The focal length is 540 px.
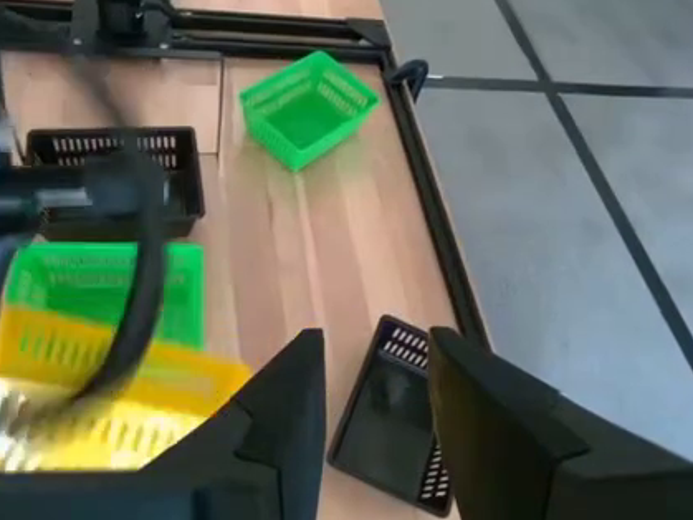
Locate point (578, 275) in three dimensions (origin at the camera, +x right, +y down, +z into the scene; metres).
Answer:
(0.798, 0.055, 1.884)

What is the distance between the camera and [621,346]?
1775 mm

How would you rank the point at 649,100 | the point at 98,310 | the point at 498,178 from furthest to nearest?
the point at 649,100
the point at 498,178
the point at 98,310

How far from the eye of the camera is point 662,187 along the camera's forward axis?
2.244m

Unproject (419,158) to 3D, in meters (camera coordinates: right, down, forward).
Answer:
(0.097, -0.136, 0.725)

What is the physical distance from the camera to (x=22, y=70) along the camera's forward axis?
0.655m

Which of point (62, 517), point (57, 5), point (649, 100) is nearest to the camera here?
point (62, 517)

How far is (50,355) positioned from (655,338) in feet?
6.534

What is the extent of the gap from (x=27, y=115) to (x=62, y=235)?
0.716 ft

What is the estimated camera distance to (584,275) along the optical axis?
1891mm

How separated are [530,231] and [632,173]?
0.663 meters

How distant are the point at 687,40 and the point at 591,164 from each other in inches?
51.99

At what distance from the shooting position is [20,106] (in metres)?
0.629

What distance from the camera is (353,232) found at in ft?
2.135

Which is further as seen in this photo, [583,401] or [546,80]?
[546,80]

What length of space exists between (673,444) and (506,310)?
62.6 centimetres

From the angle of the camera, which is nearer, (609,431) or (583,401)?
(609,431)

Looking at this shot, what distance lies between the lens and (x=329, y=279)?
0.611 meters

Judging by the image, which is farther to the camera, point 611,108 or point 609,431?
point 611,108

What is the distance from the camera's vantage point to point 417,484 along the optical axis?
51.2 cm

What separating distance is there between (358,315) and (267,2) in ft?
1.757

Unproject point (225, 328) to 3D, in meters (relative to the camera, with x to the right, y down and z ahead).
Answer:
(-0.125, 0.071, 0.550)

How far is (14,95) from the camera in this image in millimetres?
634
